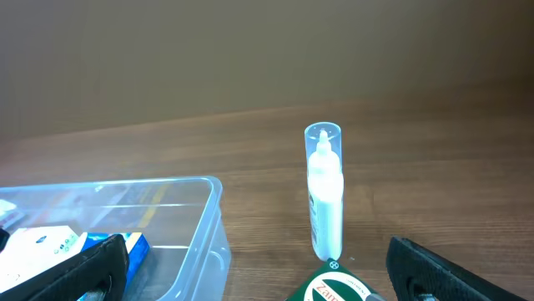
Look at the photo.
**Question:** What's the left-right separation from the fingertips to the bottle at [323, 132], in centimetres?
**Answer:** Probably 4.5 cm right.

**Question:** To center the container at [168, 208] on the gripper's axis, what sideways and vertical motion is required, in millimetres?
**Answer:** The gripper should go 106 mm left and 109 mm down.

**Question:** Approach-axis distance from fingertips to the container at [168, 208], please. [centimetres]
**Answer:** Still 16.8 cm.

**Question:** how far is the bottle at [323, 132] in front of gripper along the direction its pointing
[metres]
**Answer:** About 0.128 m, forward only.

